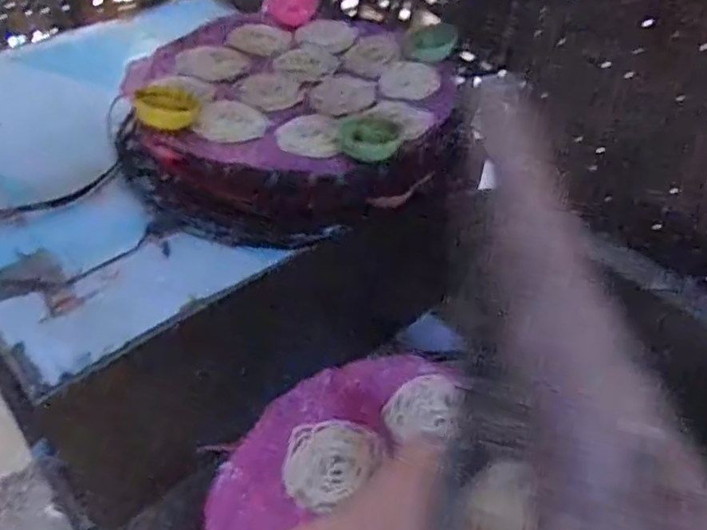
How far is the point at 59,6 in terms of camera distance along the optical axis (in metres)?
1.043

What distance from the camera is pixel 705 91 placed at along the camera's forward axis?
0.686 meters

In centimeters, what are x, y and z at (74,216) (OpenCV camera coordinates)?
(-27.6, -4.8, 61.4)

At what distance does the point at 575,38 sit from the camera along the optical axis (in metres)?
0.771

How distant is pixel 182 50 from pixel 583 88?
49.8cm

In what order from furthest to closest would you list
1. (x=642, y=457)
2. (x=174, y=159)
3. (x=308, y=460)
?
(x=174, y=159) > (x=308, y=460) > (x=642, y=457)

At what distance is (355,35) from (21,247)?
1.451 feet

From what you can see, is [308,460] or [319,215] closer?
[308,460]

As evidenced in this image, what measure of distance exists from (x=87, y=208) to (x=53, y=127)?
17.5 centimetres

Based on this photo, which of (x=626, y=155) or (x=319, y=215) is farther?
(x=626, y=155)

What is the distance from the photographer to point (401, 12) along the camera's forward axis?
902mm

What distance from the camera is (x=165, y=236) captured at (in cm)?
58.0

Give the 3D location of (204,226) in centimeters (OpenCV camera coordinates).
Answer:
(-13.8, -3.6, 57.8)

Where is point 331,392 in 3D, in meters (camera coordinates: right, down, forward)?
(-0.018, 0.100, 0.500)

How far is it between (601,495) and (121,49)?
895mm

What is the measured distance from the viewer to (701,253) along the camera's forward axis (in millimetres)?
758

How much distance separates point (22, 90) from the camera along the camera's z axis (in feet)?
2.489

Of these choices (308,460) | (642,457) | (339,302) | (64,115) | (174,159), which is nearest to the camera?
(642,457)

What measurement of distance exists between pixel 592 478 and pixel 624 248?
2.317ft

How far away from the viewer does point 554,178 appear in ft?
2.896

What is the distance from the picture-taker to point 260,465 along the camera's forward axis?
45.4 cm

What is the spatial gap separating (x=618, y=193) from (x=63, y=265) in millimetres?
659

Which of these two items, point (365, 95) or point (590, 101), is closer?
point (365, 95)
